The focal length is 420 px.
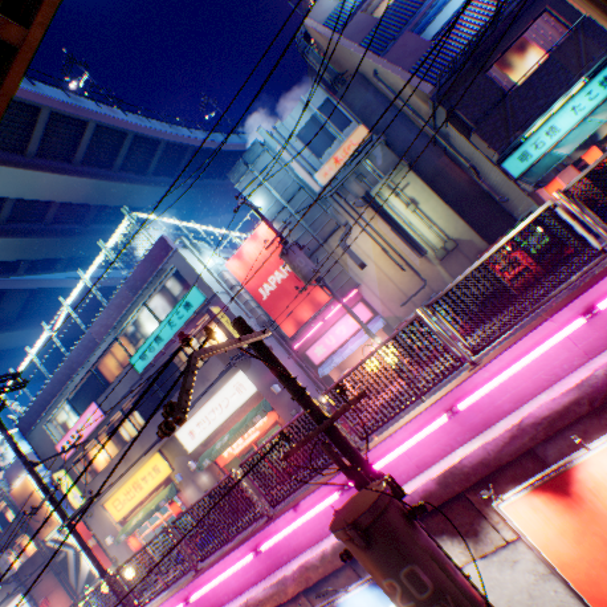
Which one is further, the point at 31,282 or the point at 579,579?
the point at 31,282

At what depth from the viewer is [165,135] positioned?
113 feet

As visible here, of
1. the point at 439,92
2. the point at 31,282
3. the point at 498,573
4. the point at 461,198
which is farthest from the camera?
the point at 31,282

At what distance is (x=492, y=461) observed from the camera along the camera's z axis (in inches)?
251

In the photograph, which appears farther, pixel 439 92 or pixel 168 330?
pixel 168 330

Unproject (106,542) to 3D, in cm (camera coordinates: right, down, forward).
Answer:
(-1168, 1420, 2300)

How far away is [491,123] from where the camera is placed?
15323mm

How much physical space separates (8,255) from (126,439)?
53.0ft

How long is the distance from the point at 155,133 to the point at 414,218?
2387cm

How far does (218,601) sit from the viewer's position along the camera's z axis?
8551mm

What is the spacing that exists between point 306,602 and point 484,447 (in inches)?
176

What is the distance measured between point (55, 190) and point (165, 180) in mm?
11139

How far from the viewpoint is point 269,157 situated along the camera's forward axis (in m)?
20.2

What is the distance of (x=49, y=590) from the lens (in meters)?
28.8

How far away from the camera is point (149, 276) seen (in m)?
20.9

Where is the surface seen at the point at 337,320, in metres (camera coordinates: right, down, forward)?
(1.53, 0.88, 20.71)

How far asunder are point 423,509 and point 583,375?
10.1 feet

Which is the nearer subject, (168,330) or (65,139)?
(168,330)

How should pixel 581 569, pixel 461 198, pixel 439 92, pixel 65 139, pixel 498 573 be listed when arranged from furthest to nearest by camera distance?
pixel 65 139, pixel 461 198, pixel 439 92, pixel 498 573, pixel 581 569

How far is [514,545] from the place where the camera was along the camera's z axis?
6534 mm

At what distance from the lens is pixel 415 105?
60.1 feet

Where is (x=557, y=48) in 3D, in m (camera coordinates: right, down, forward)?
(7.72, -7.79, 14.72)

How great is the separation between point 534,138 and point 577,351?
1196 cm
